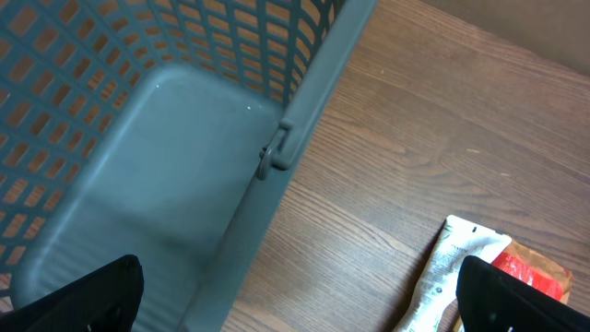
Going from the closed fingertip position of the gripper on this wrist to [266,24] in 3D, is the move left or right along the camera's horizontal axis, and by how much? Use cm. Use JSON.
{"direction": "left", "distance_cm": 2.8}

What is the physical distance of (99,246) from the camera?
0.366 m

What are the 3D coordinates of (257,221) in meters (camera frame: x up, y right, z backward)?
(-0.025, -0.018, -0.135)

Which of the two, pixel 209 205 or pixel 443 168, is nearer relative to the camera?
pixel 209 205

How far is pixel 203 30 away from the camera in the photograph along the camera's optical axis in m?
0.343

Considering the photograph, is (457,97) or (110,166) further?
(457,97)

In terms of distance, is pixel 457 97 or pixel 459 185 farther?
pixel 457 97

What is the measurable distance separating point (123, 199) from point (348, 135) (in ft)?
1.035

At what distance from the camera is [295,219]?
40.5 cm

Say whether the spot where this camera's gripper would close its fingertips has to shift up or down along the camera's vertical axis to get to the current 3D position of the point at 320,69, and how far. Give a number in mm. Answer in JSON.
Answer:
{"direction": "up", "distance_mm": 82}

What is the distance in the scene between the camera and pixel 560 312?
61 mm

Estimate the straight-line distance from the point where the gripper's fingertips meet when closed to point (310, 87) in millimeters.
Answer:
89

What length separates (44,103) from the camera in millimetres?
304

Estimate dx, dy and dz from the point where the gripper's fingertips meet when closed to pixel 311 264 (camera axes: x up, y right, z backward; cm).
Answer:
(-9.2, 2.0, -29.5)

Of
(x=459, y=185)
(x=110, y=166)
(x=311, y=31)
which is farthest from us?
(x=459, y=185)

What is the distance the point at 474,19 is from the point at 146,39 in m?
0.504

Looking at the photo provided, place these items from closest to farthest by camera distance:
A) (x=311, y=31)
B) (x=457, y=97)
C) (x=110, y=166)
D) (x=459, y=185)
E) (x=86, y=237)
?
(x=311, y=31) → (x=86, y=237) → (x=110, y=166) → (x=459, y=185) → (x=457, y=97)

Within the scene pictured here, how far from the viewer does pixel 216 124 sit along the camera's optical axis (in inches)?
16.16

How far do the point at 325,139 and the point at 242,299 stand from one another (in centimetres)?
24.2

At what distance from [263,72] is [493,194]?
356 millimetres

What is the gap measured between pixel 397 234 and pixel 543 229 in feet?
0.661

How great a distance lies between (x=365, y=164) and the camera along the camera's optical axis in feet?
1.399

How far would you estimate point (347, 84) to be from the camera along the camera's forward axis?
460mm

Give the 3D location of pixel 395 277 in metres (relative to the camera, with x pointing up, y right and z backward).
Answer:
(-0.142, 0.127, -0.386)

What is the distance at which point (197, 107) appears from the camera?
417 millimetres

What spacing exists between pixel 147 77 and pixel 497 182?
0.514m

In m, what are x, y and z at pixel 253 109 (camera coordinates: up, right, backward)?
(0.081, -0.060, -0.417)
